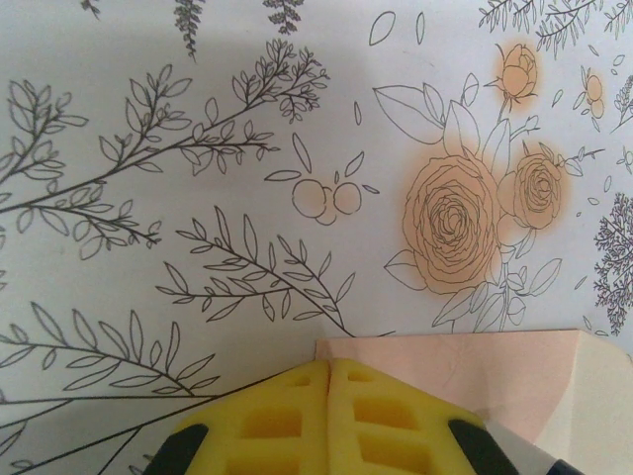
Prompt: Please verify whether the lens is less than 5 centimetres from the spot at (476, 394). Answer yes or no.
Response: No

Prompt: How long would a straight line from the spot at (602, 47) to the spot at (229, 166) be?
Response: 15.7 centimetres

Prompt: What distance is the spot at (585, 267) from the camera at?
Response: Looks like 14.7 centimetres.

